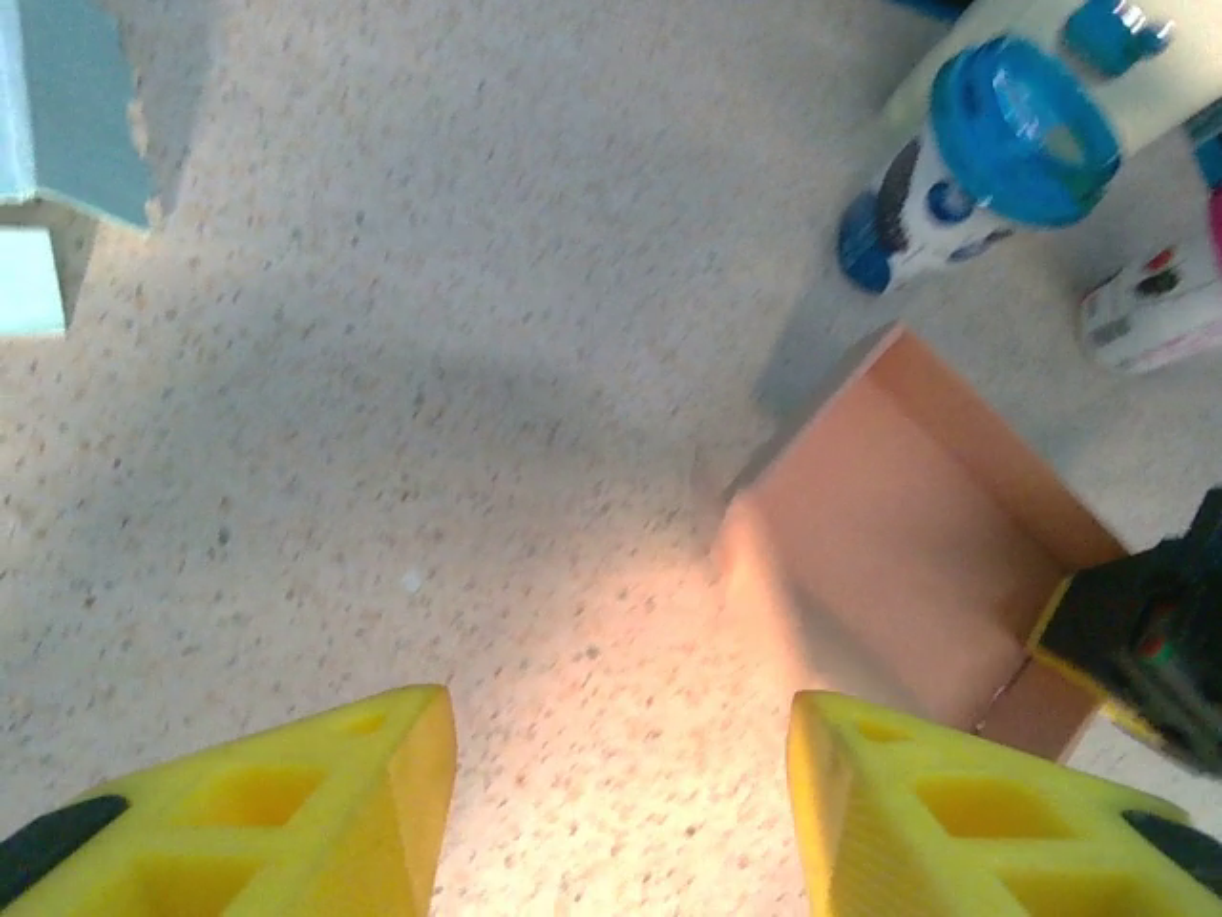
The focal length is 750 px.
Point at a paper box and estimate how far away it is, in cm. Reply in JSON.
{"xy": [898, 526], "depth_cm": 30.1}
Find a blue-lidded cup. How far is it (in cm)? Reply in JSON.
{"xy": [1016, 151], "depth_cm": 32.3}
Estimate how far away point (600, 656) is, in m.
0.283
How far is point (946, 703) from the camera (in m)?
0.296
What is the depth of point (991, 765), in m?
0.070
